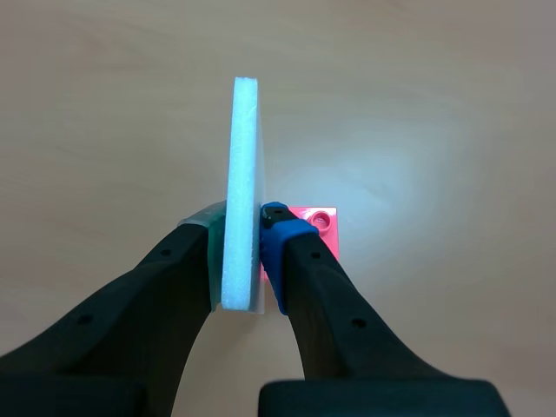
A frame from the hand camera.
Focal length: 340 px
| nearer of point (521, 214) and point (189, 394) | point (189, 394) |
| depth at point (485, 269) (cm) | 18.6 |
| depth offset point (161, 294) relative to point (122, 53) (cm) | -14.1 |
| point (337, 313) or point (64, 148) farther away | point (64, 148) |
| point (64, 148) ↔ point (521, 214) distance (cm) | 26.9 |
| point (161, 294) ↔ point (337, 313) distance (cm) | 4.0 |
